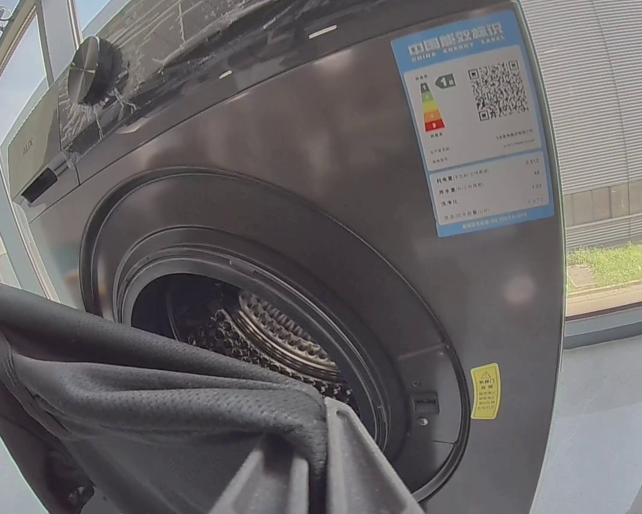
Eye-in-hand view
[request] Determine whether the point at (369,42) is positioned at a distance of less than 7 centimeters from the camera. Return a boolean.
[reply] False
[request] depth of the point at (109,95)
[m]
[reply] ~0.197 meters
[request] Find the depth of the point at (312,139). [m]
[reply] ~0.171 meters
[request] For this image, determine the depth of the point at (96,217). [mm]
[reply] ~272 millimeters
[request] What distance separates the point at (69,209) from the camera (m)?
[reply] ~0.281 meters
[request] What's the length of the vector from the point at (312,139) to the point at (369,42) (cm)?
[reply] ~6.2 centimeters
